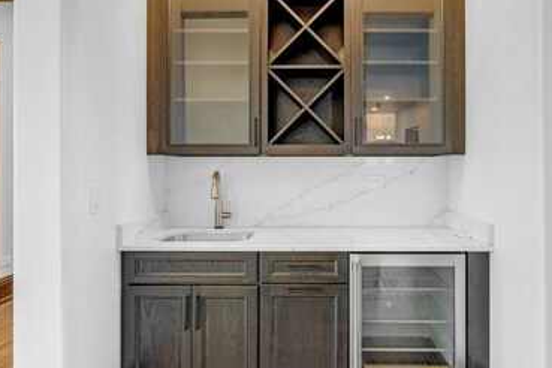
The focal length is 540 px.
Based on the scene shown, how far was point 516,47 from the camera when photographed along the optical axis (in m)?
2.28

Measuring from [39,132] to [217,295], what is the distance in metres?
1.19

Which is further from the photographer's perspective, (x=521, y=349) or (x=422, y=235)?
(x=422, y=235)

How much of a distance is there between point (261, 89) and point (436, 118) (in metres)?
1.03

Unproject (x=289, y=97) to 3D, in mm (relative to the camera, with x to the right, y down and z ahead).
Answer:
(88, -545, 3402)

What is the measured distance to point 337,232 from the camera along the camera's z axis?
10.6ft

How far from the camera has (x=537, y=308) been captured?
2.09 meters

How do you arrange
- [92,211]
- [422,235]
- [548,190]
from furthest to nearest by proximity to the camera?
[422,235] → [92,211] → [548,190]

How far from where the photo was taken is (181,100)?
3191mm

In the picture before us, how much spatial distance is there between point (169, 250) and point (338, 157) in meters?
1.23

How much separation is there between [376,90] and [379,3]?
50 centimetres

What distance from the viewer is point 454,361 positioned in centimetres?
275

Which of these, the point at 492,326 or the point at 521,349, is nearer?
the point at 521,349

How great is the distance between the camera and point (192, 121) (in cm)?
318

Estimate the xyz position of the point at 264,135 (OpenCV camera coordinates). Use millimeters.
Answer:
(-66, -284, 3150)

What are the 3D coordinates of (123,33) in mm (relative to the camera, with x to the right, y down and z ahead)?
(-785, -780, 2835)

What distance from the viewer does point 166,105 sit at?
10.4ft

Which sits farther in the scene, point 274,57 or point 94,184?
point 274,57

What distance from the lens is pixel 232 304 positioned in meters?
2.83

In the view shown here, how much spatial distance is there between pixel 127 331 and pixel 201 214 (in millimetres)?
913

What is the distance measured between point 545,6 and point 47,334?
230 centimetres

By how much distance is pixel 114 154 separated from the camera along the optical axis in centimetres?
270

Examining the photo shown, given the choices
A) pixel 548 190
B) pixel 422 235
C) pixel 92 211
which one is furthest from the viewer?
pixel 422 235
